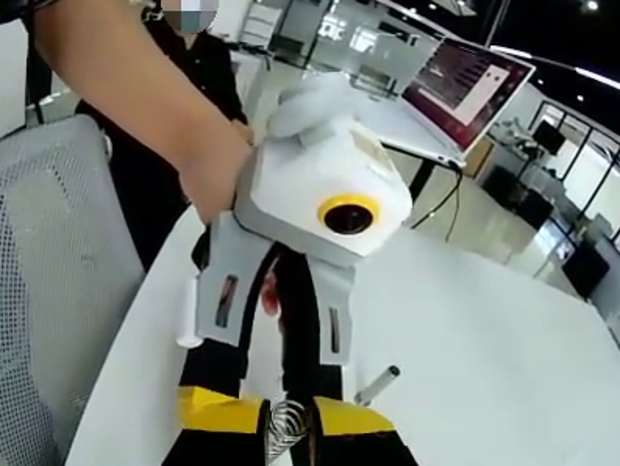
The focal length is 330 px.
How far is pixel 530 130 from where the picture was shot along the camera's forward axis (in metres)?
4.39

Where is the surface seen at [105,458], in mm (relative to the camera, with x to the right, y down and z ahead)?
(-139, 153, 155)

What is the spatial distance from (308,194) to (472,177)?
5.20m

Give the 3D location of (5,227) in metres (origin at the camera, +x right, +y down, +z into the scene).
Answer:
(-0.193, -0.010, 0.145)

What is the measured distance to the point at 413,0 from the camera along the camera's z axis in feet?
13.14

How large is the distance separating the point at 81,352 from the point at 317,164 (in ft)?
0.79

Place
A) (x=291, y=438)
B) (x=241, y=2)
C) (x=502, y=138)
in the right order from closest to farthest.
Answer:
1. (x=291, y=438)
2. (x=241, y=2)
3. (x=502, y=138)

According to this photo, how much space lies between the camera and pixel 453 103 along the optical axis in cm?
64.3

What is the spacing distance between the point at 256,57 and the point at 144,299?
72.41 inches

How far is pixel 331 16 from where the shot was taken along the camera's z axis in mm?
4220

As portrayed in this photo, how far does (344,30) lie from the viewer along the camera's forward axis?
171.27 inches

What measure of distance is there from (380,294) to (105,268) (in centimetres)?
34.4

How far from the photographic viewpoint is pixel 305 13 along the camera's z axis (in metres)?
4.18

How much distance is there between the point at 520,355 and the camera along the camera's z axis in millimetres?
466

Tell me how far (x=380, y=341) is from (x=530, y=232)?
483.8 cm

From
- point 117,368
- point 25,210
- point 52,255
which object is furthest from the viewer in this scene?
point 117,368

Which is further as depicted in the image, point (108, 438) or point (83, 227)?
point (83, 227)

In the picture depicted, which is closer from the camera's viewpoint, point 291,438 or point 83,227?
point 291,438

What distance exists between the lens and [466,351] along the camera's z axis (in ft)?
1.38

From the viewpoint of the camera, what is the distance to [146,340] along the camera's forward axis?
0.25 meters

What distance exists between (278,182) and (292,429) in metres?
0.10

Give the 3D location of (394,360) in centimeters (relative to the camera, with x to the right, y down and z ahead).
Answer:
(10.0, 14.4, 35.3)

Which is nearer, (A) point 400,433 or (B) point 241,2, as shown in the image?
(A) point 400,433
